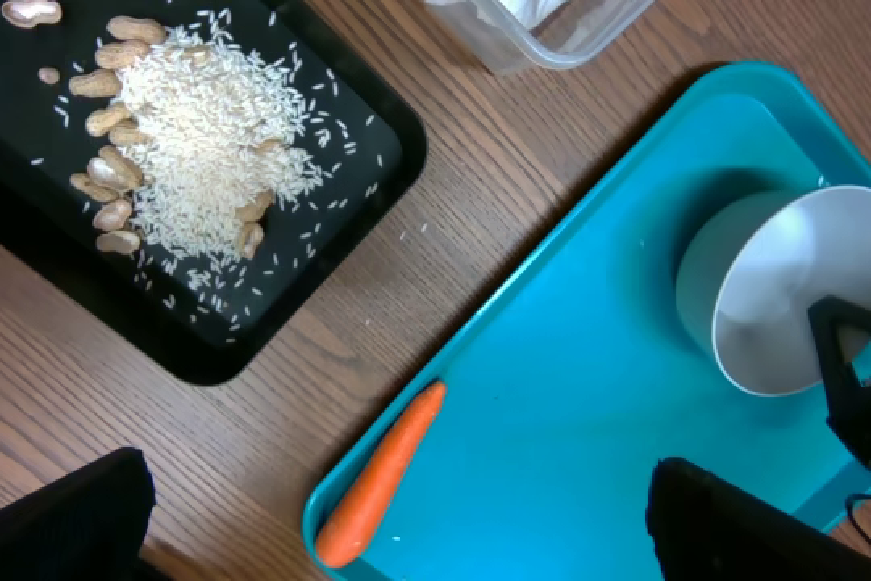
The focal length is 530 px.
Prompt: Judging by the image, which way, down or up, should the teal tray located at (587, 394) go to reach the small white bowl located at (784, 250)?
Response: up

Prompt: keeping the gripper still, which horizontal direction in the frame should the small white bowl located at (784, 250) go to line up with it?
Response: left

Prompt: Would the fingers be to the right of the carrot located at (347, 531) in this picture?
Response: yep

